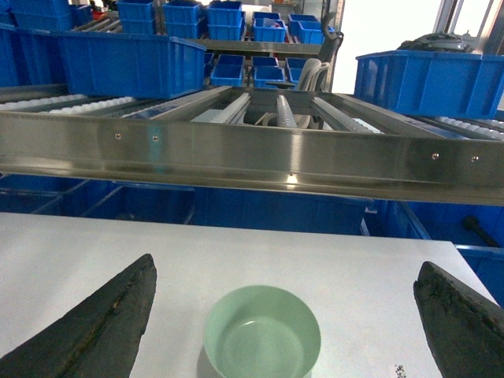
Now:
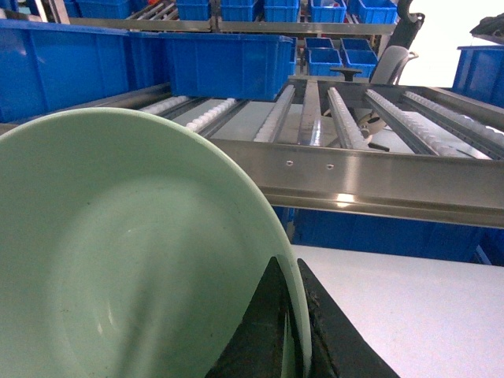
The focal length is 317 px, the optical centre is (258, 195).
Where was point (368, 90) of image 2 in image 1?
[279, 96]
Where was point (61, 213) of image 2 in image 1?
out of view
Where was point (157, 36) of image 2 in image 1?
[49, 34]
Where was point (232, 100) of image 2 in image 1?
[129, 98]
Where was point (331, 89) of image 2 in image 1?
[244, 94]
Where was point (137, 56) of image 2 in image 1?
[28, 52]
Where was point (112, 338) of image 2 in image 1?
out of view
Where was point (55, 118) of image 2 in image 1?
out of view
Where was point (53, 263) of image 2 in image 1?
out of view
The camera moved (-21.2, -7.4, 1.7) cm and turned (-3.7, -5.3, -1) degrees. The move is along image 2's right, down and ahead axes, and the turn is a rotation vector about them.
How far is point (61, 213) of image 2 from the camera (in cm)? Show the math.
Match in image 1: out of view, so can't triangulate
Depth ≈ 11.9 cm
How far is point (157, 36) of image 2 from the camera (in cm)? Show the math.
Match in image 1: (49, 34)
Lens distortion: small
Corrected for the turn = (49, 34) rotated by (3.7, 5.3, 1) degrees = (85, 14)
Shift in x = 85 − 157 = -72 px
Pixels from centre = 85 − 258 = -173 px
Depth = (focal length × move right − pixels from centre × move ahead) ÷ shift = (317 × (-21.2) − (-173) × 1.7) ÷ (-72) = (-6720.4 − (-294.1)) ÷ (-72) = -6426.3 ÷ (-72) = 89.3 cm
